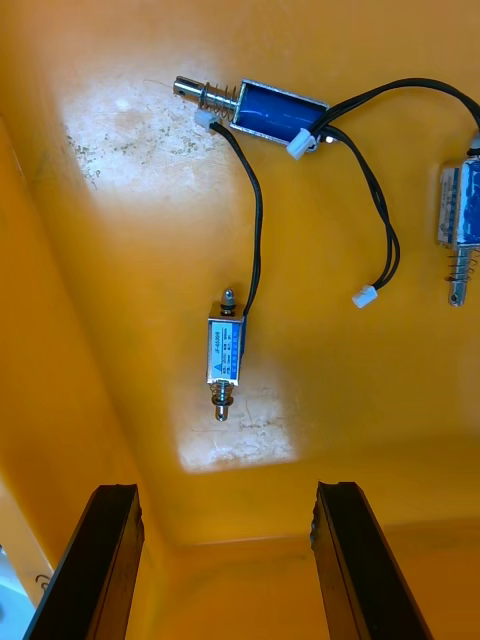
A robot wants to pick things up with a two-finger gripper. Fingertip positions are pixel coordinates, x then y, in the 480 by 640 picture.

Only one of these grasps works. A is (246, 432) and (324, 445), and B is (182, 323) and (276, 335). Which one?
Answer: B

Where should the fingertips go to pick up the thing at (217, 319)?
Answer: [[185, 346], [268, 360]]

